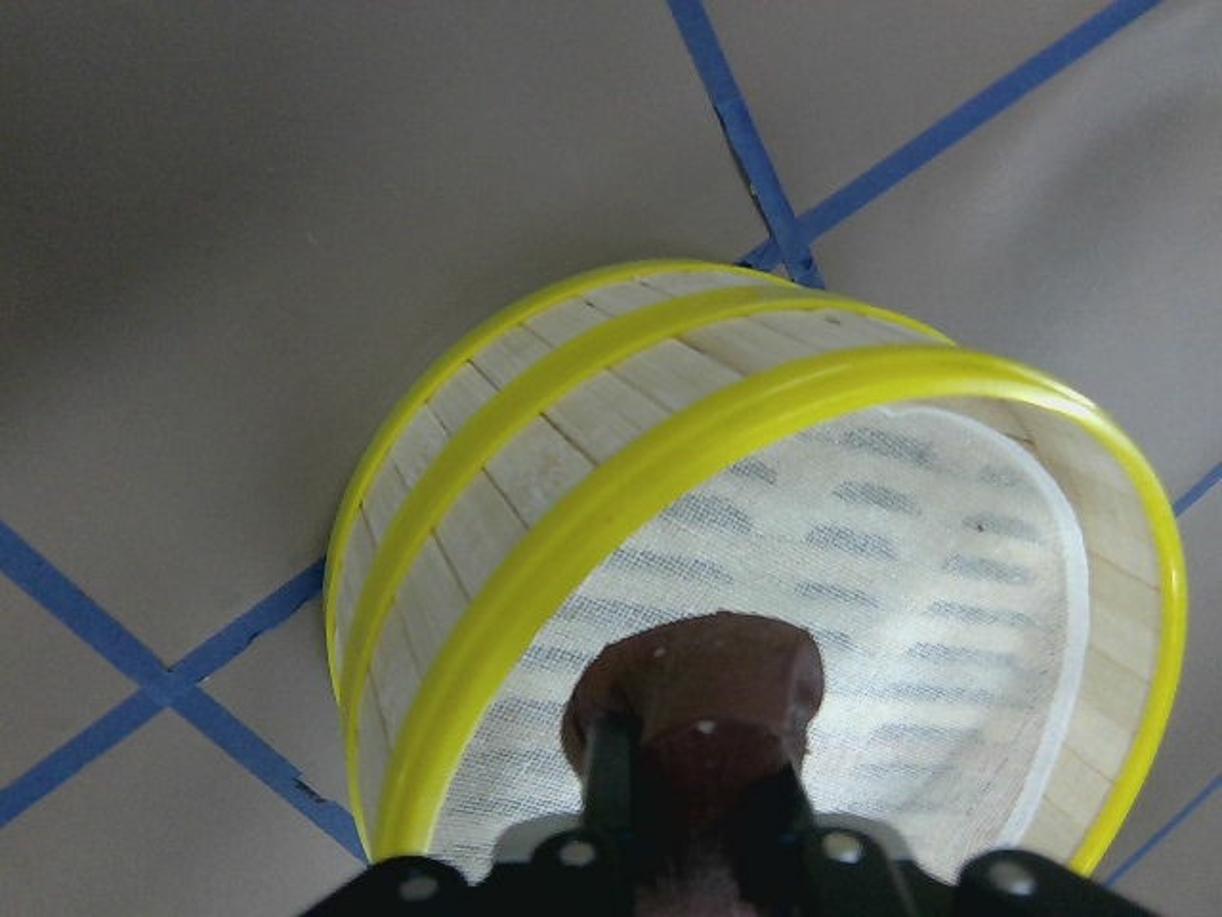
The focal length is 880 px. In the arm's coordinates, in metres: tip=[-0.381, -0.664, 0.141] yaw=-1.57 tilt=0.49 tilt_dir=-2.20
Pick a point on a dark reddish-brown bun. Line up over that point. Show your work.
Dark reddish-brown bun: at (703, 692)
Spot straight below the gripper: (575, 625)
Offset right in the image ≈ 0.000 m
Offset up in the image ≈ 0.024 m, after correcting for the viewing angle (in raw pixels, the point is below the landing spot)
Image right, in the arm's axes = (cos(yaw), sin(yaw)) = (cos(-1.57), sin(-1.57)) = (0.001, -1.000)
Image up, in the arm's axes = (-sin(yaw), cos(yaw)) = (1.000, 0.001)
Move = offset right × image right + offset up × image up = 0.000 × (0.001, -1.000) + 0.024 × (1.000, 0.001) = (0.024, 0.000) m
Target = tip + move = (-0.381, -0.664) + (0.024, 0.000) = (-0.357, -0.664) m
Length of the move = √(0.024² + 0.000²) = 0.024 m
Lined up before the move (within 0.02 m)? 0.024 ≥ 0.02, so no
